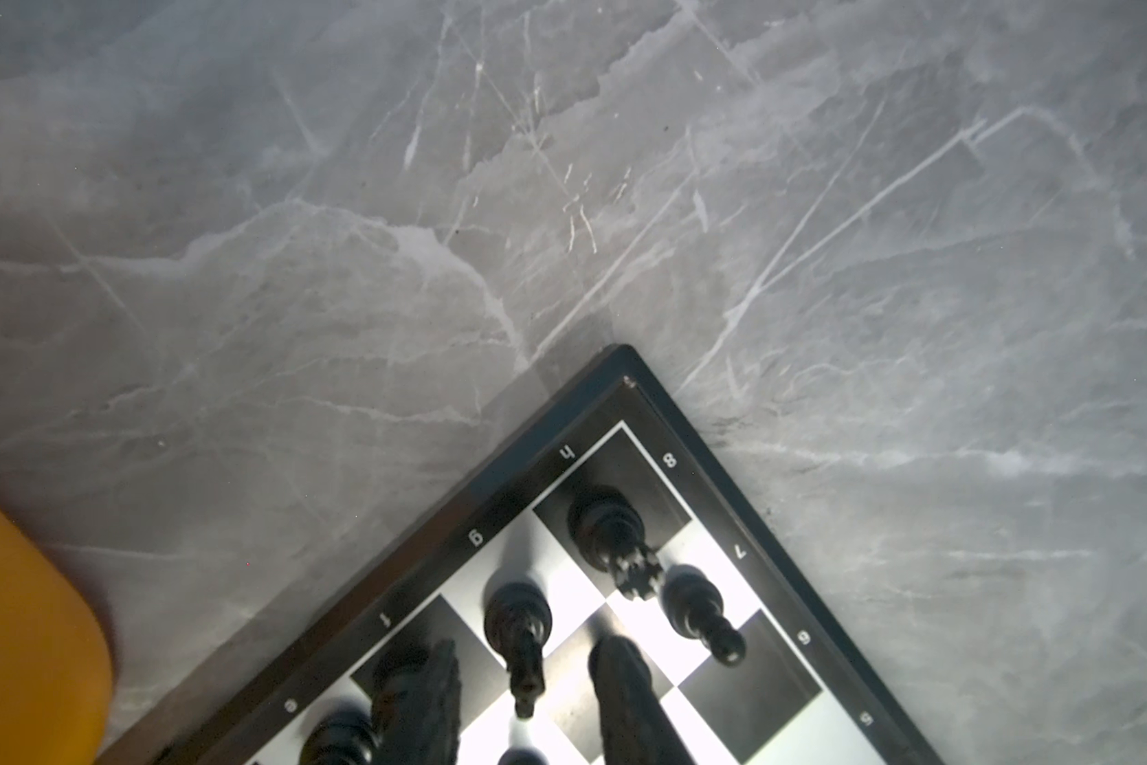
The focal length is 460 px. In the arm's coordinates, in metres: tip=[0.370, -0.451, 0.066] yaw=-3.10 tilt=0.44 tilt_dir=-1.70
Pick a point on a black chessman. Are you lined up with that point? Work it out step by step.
Black chessman: pixel (517, 614)
Going straight down, the gripper lands at: (524, 626)
Error right in the image: about -0.001 m
Error up in the image: about -0.001 m
Image right, in the arm's axes = (cos(yaw), sin(yaw)) = (cos(-3.10), sin(-3.10)) = (-0.999, -0.042)
Image up, in the arm's axes = (-sin(yaw), cos(yaw)) = (0.042, -0.999)
Move = error right * image right + error up * image up = -0.001 * (-0.999, -0.042) + (-0.001) * (0.042, -0.999) = (0.001, 0.001) m
Target = tip + move = (0.370, -0.451) + (0.001, 0.001) = (0.371, -0.450) m
Length of the move = sqrt(0.001^2 + 0.001^2) = 0.001 m
Lined up (within 0.02 m)? 0.001 < 0.02, so yes
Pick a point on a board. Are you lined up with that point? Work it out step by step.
Board: pixel (806, 746)
Going straight down, the gripper lands at: (524, 626)
Error right in the image: about 0.083 m
Error up in the image: about -0.045 m
Image right, in the arm's axes = (cos(yaw), sin(yaw)) = (cos(-3.10), sin(-3.10)) = (-0.999, -0.042)
Image up, in the arm's axes = (-sin(yaw), cos(yaw)) = (0.042, -0.999)
Move = error right * image right + error up * image up = 0.083 * (-0.999, -0.042) + (-0.045) * (0.042, -0.999) = (-0.085, 0.041) m
Target = tip + move = (0.370, -0.451) + (-0.085, 0.041) = (0.285, -0.410) m
Length of the move = sqrt((-0.085)^2 + 0.041^2) = 0.094 m
Lined up (within 0.02 m)? 0.094 >= 0.02, so no
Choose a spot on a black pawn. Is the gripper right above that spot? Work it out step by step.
Black pawn: pixel (692, 597)
Going straight down, the gripper lands at: (524, 626)
Error right in the image: about 0.046 m
Error up in the image: about 0.000 m
Image right, in the arm's axes = (cos(yaw), sin(yaw)) = (cos(-3.10), sin(-3.10)) = (-0.999, -0.042)
Image up, in the arm's axes = (-sin(yaw), cos(yaw)) = (0.042, -0.999)
Move = error right * image right + error up * image up = 0.046 * (-0.999, -0.042) + 0.000 * (0.042, -0.999) = (-0.046, -0.002) m
Target = tip + move = (0.370, -0.451) + (-0.046, -0.002) = (0.324, -0.453) m
Length of the move = sqrt((-0.046)^2 + (-0.002)^2) = 0.046 m
Lined up (within 0.02 m)? 0.046 >= 0.02, so no
